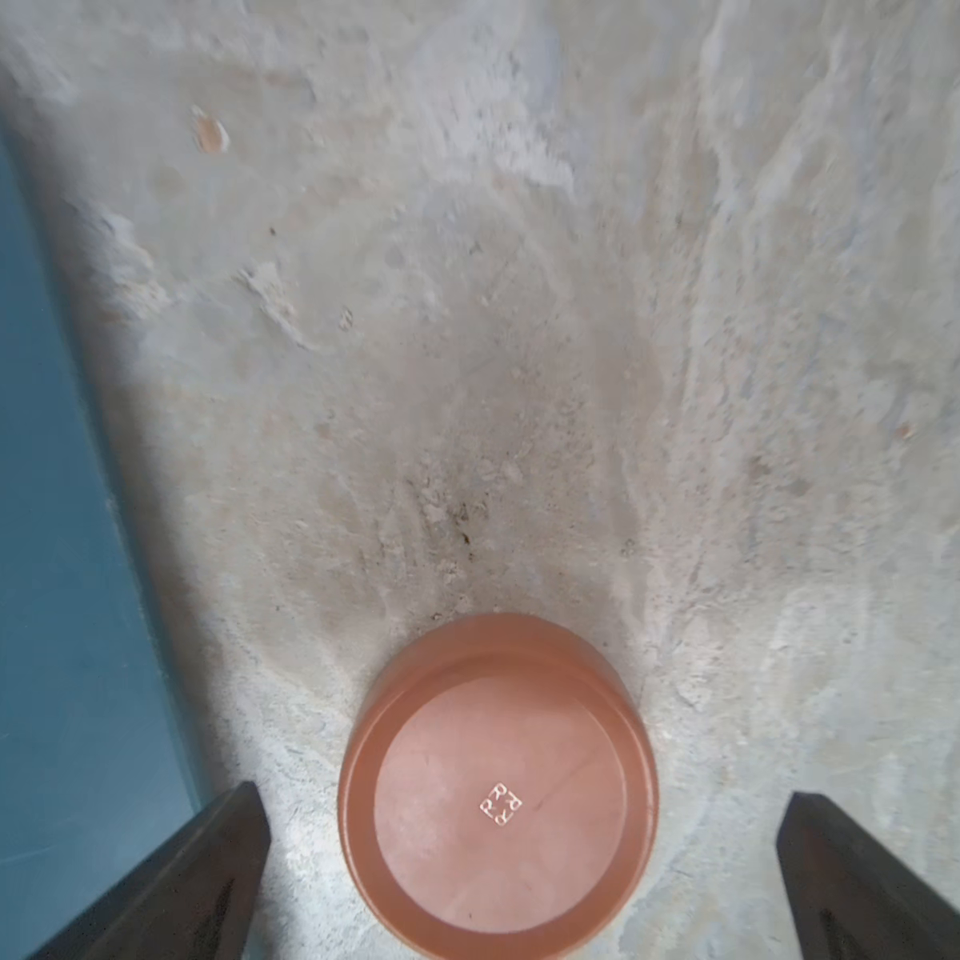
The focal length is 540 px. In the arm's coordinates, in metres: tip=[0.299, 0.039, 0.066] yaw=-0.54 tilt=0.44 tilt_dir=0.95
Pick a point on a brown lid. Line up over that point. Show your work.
Brown lid: at (501, 799)
Where the gripper would land: (517, 717)
Gap right in the picture ≈ -0.004 m
Gap up in the picture ≈ -0.021 m
Picture right, in the arm's axes = (cos(yaw), sin(yaw)) = (cos(-0.54), sin(-0.54)) = (0.858, -0.514)
Picture up, in the arm's axes = (-sin(yaw), cos(yaw)) = (0.514, 0.858)
Move = gap right * picture right + gap up * picture up = -0.004 * (0.858, -0.514) + (-0.021) * (0.514, 0.858) = (-0.014, -0.016) m
Goal = tip + move = (0.299, 0.039) + (-0.014, -0.016) = (0.285, 0.023) m
Distance to move = sqrt((-0.014)^2 + (-0.016)^2) = 0.021 m
Lined up already (within 0.02 m)? 0.021 >= 0.02, so no
